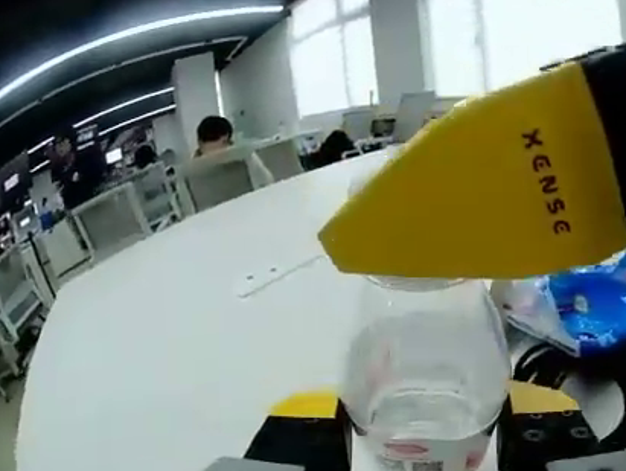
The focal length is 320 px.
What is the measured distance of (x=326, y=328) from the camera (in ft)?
1.027

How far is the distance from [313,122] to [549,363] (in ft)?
14.488

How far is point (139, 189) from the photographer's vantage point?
2.755 meters

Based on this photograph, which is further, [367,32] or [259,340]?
[367,32]

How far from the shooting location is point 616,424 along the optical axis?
4.36 inches

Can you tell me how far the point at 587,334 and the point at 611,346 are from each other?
0.067 feet

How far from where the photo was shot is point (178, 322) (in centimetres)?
39.6

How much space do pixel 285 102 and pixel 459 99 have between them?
308.7cm

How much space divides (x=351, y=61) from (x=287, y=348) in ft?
12.360

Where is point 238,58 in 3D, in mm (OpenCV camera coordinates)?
(-1741, -3450, 5699)

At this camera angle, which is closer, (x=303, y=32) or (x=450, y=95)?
(x=450, y=95)

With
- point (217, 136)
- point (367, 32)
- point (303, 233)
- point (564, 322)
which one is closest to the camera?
point (564, 322)

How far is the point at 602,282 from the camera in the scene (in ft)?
0.570

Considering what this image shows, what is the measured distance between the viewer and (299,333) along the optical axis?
0.318 meters

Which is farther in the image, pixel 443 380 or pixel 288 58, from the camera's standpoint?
pixel 288 58

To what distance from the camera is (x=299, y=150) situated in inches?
117.28

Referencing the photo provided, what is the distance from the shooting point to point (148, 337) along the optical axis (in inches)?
14.99

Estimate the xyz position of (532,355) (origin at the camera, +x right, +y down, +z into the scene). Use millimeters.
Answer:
(156, 91, 184)

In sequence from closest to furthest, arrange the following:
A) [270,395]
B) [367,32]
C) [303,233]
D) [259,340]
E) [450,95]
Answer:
[270,395]
[259,340]
[303,233]
[450,95]
[367,32]

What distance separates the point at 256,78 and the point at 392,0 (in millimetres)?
3378

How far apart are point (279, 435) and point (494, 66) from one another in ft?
9.009

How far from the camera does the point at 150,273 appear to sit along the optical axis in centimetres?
59.2

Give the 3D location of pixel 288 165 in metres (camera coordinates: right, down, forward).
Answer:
(-0.258, -0.674, 3.112)
